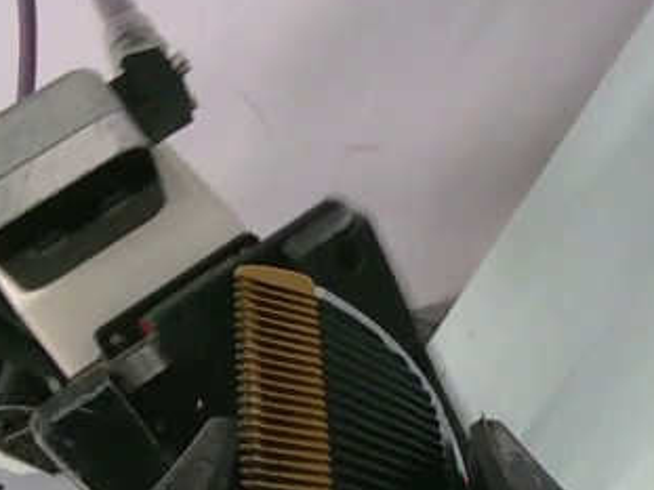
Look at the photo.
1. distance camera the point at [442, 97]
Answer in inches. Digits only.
30
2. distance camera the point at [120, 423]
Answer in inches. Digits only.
8
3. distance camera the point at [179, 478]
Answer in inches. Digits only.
4
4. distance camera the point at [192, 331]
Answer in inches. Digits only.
9
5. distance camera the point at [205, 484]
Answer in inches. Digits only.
4
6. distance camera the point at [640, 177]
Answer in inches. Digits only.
24
